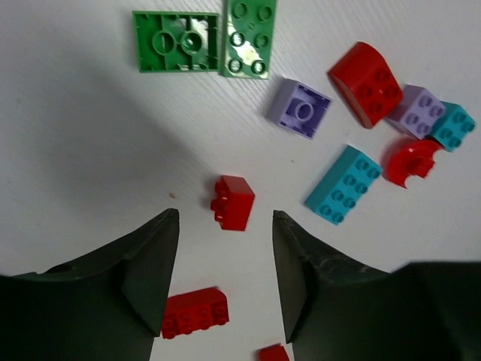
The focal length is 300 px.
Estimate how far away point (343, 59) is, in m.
0.218
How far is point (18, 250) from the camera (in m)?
0.219
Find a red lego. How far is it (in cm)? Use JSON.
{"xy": [363, 77], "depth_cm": 21.1}
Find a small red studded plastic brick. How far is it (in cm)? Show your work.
Position in the image: (198, 310)
Opposite edges: (188, 293), (197, 329)
Size in the image = √((197 − 188)² + (329 − 293)²) = 37 px
Physical size ≈ 3.5 cm
Distance from the camera = focal length × physical size / size in the image = 300 × 3.5 / 37 = 28.4 cm
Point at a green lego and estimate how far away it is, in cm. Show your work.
Position in the image: (176, 41)
Opposite edges: (137, 41), (217, 41)
Size in the image = 217 − 137 = 80 px
Physical size ≈ 4.6 cm
Distance from the camera = focal length × physical size / size in the image = 300 × 4.6 / 80 = 17.2 cm
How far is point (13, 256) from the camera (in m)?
0.220
